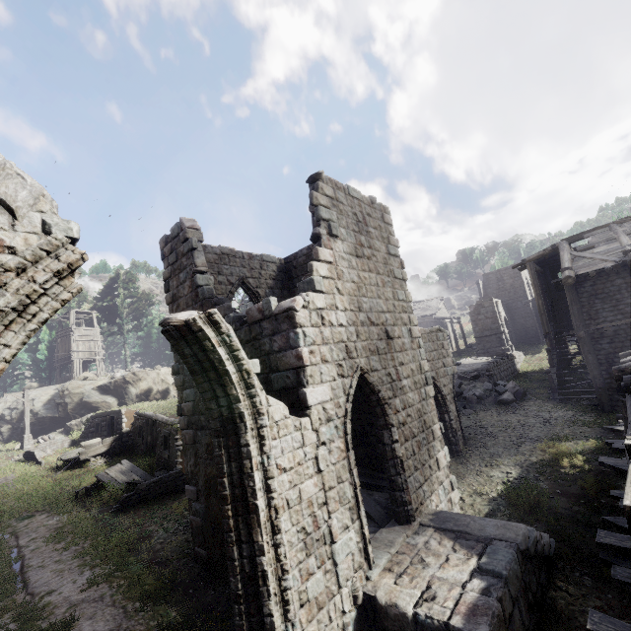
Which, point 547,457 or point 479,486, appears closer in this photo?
point 479,486

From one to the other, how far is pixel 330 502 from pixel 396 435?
115 inches

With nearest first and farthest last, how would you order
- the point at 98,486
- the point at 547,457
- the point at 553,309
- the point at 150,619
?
the point at 150,619, the point at 547,457, the point at 98,486, the point at 553,309

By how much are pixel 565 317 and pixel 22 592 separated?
30.5 metres

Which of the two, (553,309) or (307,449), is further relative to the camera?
(553,309)

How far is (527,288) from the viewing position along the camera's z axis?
128 feet

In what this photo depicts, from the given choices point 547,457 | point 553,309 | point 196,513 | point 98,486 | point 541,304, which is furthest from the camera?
point 553,309

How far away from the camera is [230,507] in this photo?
16.4ft

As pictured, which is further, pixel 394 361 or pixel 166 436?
pixel 166 436

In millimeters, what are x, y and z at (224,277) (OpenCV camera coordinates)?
(-3593, -1495, 12430)

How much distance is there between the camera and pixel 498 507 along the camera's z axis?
34.2 feet

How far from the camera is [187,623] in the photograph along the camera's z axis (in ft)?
23.5

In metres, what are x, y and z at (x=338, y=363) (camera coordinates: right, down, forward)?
(0.55, 1.13, 7.46)

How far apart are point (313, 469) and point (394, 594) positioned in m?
2.65

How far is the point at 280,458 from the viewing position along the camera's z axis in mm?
5656

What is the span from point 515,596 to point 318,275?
734 centimetres

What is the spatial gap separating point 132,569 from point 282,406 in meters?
8.13

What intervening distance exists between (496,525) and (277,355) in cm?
646

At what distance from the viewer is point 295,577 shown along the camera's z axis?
5.29 m

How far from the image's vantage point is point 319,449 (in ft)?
20.9

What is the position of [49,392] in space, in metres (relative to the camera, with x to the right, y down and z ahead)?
(-27.40, 7.98, 32.53)

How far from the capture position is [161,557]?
981cm

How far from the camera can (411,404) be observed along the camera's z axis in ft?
31.2
